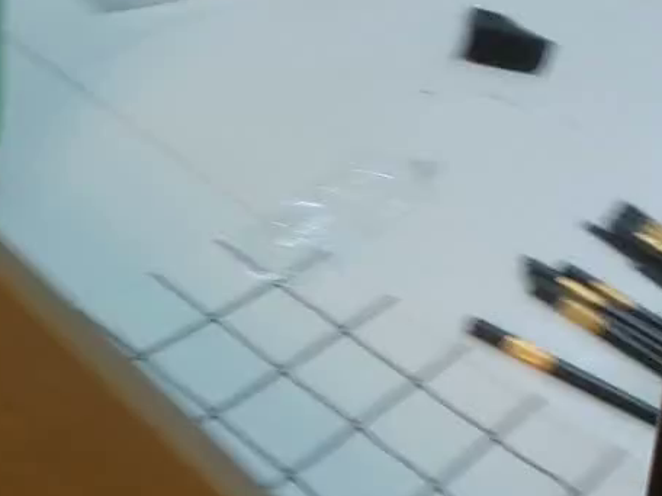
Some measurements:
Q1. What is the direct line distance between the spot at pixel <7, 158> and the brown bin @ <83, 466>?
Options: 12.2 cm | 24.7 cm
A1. 24.7 cm

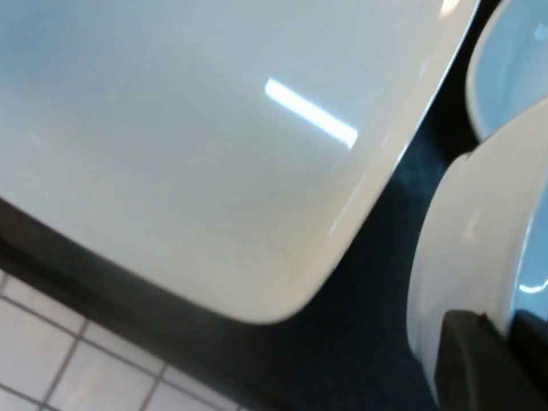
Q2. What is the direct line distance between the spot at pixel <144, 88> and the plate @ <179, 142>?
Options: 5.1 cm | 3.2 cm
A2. 3.2 cm

